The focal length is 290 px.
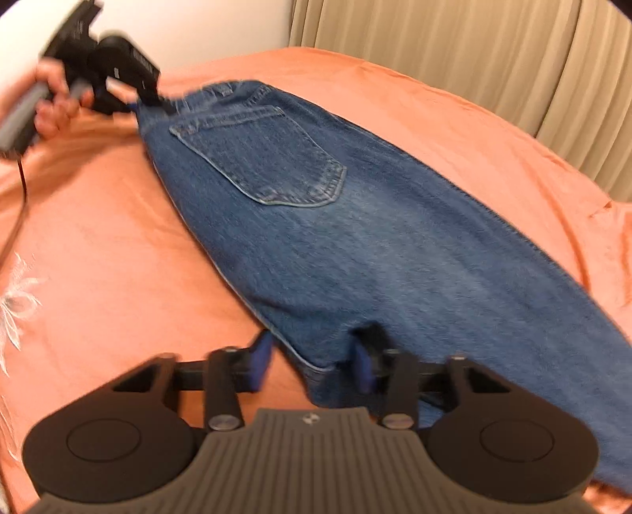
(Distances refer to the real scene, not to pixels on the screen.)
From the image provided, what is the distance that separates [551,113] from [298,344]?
149.2 cm

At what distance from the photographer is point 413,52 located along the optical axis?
1080mm

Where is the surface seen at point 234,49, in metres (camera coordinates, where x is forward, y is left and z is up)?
(1.034, 0.382, 1.004)

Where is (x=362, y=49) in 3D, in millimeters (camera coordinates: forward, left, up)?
(1190, -222, 1122)

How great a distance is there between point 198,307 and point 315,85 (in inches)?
16.35

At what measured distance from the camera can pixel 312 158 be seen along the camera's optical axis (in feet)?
0.743

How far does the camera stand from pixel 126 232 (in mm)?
180

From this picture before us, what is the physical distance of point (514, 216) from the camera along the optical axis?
10.69 inches

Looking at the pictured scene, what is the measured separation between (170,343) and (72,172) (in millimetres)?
213

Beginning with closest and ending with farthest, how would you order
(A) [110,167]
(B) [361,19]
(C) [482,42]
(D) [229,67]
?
(A) [110,167]
(D) [229,67]
(C) [482,42]
(B) [361,19]

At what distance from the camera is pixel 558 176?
1.339 feet

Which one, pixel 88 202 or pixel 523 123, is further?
pixel 523 123

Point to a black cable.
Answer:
[25,193]

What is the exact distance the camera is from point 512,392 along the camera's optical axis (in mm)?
61

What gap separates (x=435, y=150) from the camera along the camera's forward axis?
12.96 inches

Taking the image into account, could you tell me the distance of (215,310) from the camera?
16.0 cm

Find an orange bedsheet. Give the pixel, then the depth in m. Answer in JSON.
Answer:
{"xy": [99, 277], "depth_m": 0.156}

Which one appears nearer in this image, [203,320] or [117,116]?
[203,320]

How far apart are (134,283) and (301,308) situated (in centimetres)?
11.0
